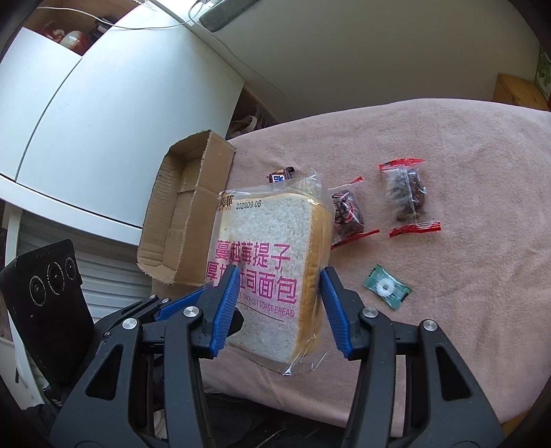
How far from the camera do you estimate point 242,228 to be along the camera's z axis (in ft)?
0.407

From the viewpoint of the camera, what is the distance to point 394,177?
184 mm

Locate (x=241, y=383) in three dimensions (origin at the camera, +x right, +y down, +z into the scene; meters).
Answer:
(-0.048, 0.228, 0.227)

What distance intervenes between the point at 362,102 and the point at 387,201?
626 mm

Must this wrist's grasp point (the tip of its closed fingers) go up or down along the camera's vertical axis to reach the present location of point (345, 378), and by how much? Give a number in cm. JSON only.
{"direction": "down", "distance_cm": 13.1}

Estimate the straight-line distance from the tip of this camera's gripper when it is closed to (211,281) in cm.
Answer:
4.6

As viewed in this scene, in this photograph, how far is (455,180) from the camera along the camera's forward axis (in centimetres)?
16.3

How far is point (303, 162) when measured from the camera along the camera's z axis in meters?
0.282

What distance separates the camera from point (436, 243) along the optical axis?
0.163 metres

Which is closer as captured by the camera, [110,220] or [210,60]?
[110,220]

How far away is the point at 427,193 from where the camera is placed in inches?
7.12

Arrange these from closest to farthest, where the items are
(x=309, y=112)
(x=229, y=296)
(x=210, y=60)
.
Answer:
(x=229, y=296), (x=210, y=60), (x=309, y=112)

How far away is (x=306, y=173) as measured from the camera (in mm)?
274

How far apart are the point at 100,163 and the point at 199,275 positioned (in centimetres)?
32.9

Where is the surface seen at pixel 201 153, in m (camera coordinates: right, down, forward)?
(-0.155, -0.134, 0.408)

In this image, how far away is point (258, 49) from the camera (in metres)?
0.513

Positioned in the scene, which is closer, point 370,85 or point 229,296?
point 229,296

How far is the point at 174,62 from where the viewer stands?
17.12 inches

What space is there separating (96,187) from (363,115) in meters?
0.504

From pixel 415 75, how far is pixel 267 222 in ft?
2.369

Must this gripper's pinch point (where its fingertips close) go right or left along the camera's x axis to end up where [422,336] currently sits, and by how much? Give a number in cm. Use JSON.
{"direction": "right", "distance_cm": 5.1}

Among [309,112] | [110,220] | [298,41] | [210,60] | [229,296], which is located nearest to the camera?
[229,296]

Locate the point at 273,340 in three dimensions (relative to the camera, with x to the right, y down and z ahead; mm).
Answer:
(-2, 66, 102)

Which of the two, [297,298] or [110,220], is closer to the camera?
[297,298]

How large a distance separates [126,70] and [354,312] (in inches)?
24.54

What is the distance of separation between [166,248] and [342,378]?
15.72 inches

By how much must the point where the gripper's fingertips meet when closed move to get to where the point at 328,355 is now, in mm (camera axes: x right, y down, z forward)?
(54, 110, 59)
